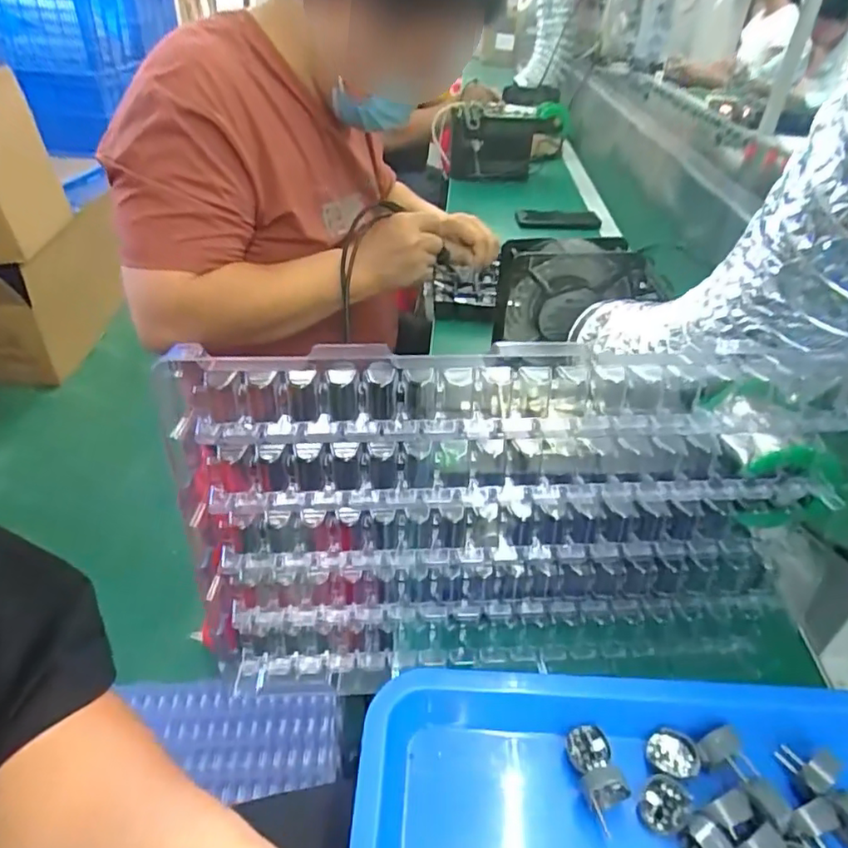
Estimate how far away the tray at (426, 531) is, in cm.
35.0
